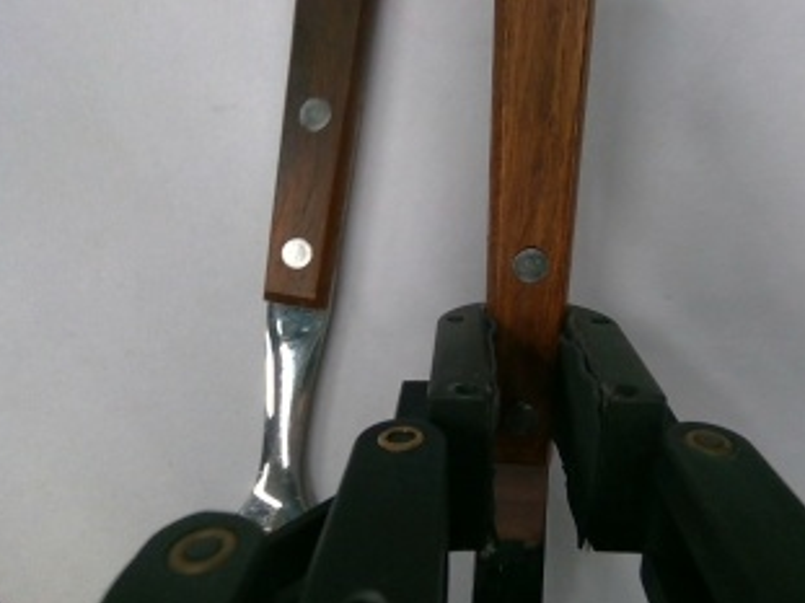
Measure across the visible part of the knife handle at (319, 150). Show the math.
True size ≈ 1.4 cm
Edges: (280, 146), (352, 154)
Size in the image = √((352 - 280)² + (154 - 146)²) = 72 px
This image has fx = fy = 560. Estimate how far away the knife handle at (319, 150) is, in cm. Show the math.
Depth = focal length · true size / size in the image = 560 · 1.4 / 72 = 10.9 cm
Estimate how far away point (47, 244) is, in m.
0.12
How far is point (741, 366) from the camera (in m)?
0.12
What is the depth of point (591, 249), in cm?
11.8
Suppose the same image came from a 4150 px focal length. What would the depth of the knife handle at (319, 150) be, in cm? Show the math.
Depth = focal length · true size / size in the image = 4150 · 1.4 / 72 = 80.7 cm
